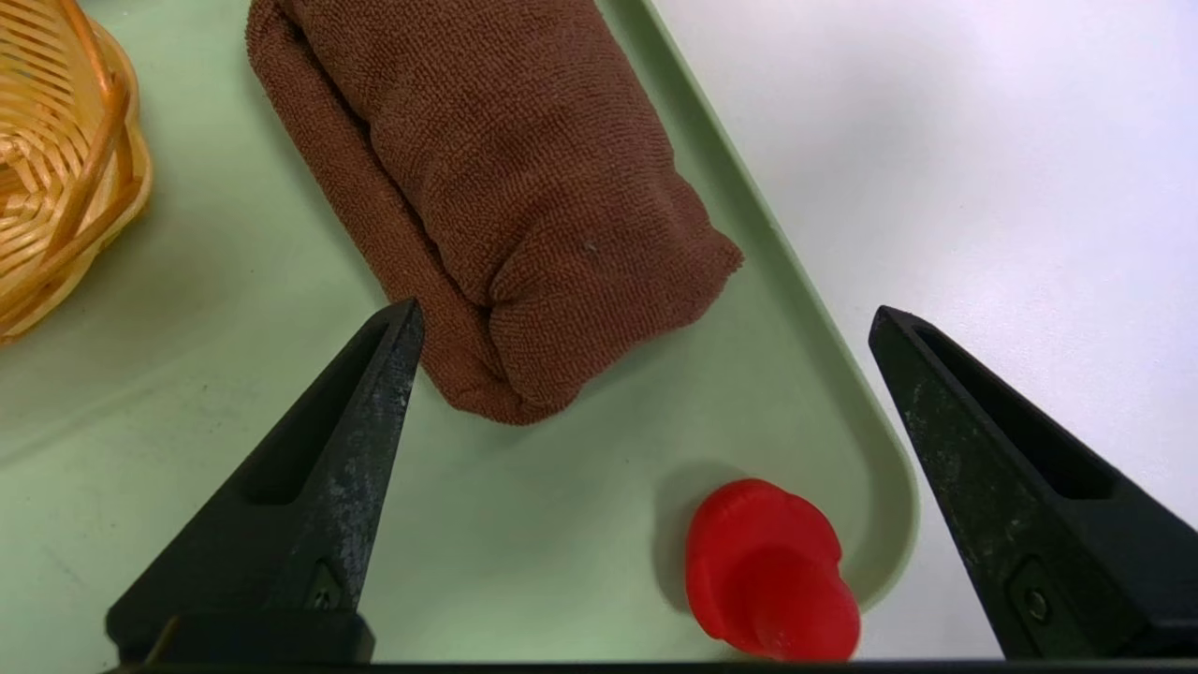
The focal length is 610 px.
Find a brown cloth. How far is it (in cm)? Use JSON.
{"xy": [463, 109], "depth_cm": 12.8}
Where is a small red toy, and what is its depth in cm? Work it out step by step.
Location: (767, 591)
Opposite edges: (686, 570), (838, 570)
Span in the image = 838 - 686 = 152 px
True span ~ 4.0 cm
Distance = focal length * true span / span in the image = 610 * 4.0 / 152 = 16.1 cm
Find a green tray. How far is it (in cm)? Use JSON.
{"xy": [526, 567], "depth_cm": 17.7}
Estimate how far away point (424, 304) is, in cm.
15.3
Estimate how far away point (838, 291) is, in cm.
20.1
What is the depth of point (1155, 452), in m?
0.210
